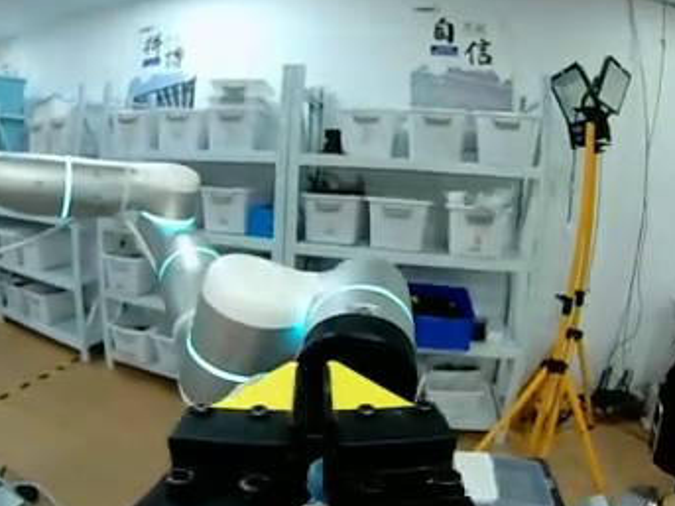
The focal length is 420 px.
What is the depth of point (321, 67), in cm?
236.9
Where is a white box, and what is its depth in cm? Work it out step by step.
Pixel: (335, 217)
Opposite edges: (306, 217), (363, 221)
Apparent size = sqrt((363 - 306)**2 + (221 - 217)**2) = 57 px
Physical size ~ 26.6 cm
Distance from the camera = focal length * physical size / apparent size = 420 * 26.6 / 57 = 196.0 cm
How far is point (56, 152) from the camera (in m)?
2.297
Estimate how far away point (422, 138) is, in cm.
179.3
